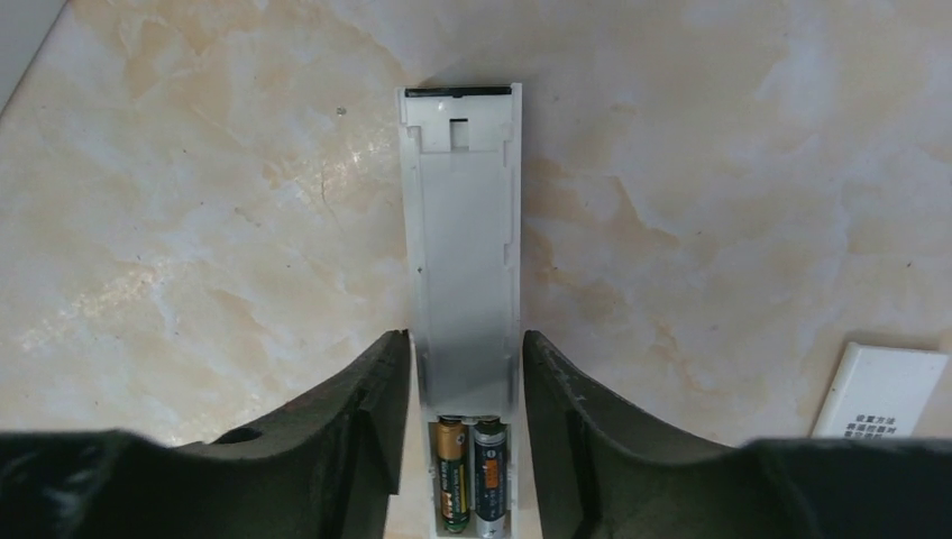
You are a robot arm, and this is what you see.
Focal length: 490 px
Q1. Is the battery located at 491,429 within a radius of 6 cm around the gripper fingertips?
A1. Yes.

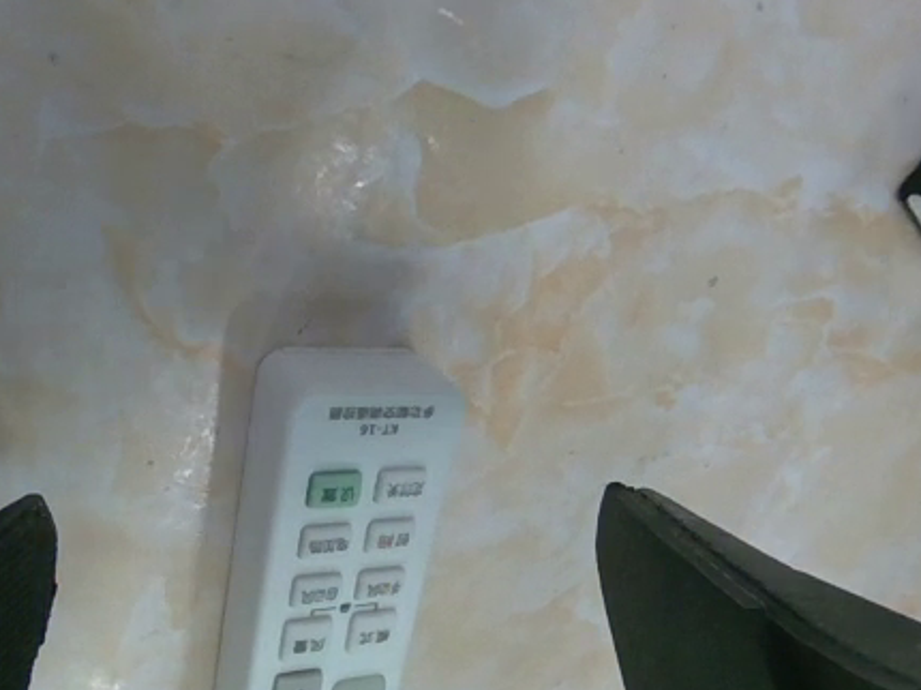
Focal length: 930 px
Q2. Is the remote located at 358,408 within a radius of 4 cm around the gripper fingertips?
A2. Yes.

